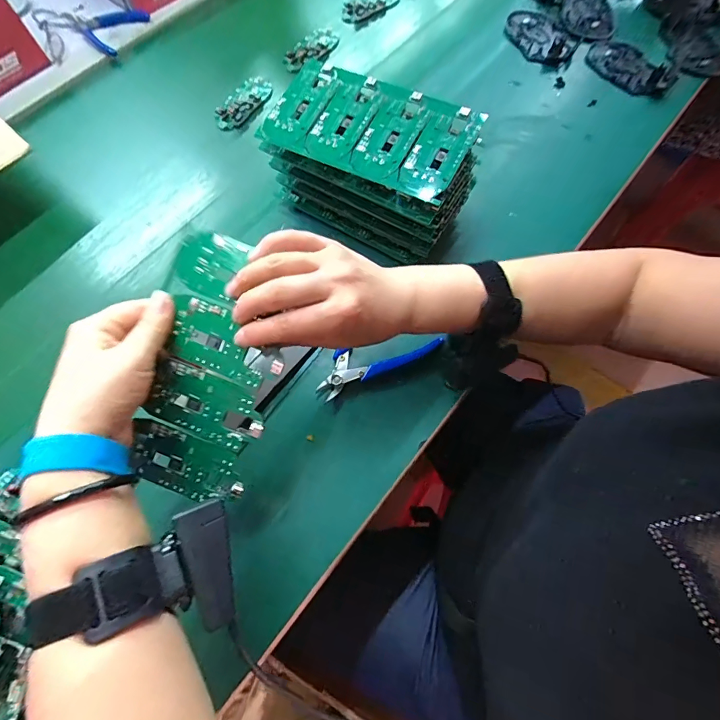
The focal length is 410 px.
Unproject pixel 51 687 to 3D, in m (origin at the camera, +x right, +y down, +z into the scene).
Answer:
(-0.139, 0.147, 0.184)

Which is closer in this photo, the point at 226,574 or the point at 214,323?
the point at 226,574

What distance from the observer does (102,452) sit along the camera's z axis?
0.778ft

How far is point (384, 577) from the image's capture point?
0.609 metres

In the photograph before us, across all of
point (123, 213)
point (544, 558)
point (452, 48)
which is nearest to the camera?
point (544, 558)

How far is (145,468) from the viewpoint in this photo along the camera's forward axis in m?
0.305

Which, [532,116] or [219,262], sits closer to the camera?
[219,262]

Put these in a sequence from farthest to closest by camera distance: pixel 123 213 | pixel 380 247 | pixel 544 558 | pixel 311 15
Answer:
pixel 311 15, pixel 123 213, pixel 380 247, pixel 544 558

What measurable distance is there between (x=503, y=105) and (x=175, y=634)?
0.650 metres

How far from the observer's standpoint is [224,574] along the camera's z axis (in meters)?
0.255

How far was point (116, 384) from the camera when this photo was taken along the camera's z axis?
0.806 ft

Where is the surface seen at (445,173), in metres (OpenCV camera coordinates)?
(0.076, -0.166, 0.363)

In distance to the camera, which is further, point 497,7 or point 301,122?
point 497,7

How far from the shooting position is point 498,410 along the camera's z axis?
0.526 metres

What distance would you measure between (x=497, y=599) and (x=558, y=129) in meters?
0.547

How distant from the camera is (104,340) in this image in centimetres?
26.5

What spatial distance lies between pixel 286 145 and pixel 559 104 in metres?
0.383

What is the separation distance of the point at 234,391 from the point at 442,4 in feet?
2.609

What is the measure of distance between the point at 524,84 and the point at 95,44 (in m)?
0.612

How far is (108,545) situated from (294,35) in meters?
0.889

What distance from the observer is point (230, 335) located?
0.954ft

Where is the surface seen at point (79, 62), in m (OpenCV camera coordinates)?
(-0.405, -0.429, 0.589)

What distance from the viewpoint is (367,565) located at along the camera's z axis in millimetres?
612
